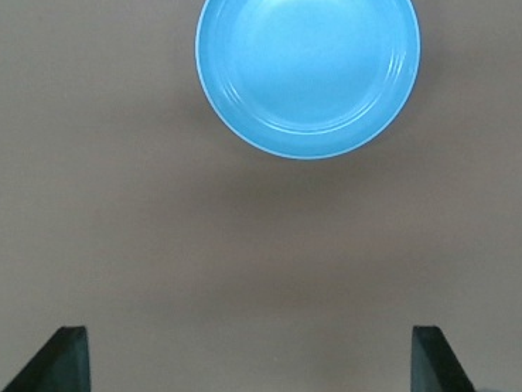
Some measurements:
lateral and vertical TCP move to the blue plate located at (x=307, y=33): 2.9 cm to the right / 12.1 cm up
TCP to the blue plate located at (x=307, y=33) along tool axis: 34.5 cm
